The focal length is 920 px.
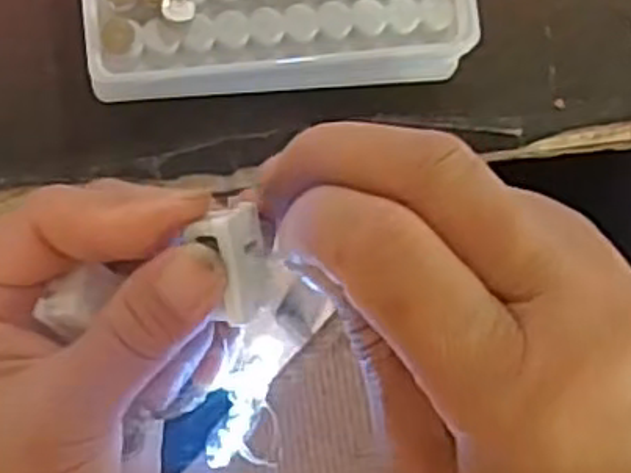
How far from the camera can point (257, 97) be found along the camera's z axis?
1.081 feet

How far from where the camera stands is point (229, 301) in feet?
0.720

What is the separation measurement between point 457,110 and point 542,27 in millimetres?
46

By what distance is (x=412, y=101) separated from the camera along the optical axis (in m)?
0.343

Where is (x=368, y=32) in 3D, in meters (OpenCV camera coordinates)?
(0.018, -0.068, 0.310)

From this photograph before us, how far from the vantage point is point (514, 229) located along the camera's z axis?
0.621 feet

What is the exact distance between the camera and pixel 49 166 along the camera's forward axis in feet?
1.037

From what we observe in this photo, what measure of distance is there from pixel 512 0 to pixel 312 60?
0.089m

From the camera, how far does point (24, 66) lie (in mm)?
316

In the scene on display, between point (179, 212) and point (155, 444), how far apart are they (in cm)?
8.0

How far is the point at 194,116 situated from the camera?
32.5 cm

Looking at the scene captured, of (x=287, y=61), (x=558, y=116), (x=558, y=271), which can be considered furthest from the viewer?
(x=558, y=116)

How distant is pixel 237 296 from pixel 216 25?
11.4 centimetres

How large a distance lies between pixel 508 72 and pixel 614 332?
0.586 feet

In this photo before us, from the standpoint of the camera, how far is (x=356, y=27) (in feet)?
1.012

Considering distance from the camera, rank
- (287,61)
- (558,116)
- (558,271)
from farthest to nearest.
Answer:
(558,116) > (287,61) > (558,271)

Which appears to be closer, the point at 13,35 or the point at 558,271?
the point at 558,271

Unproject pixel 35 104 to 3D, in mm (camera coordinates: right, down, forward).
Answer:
(-99, -47, 317)

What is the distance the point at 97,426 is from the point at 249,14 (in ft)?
0.474

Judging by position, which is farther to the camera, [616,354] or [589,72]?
[589,72]

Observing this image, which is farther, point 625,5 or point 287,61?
point 625,5

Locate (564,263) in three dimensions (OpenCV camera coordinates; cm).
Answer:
(4.8, 0.5, 19.0)

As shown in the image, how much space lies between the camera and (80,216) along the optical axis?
223mm
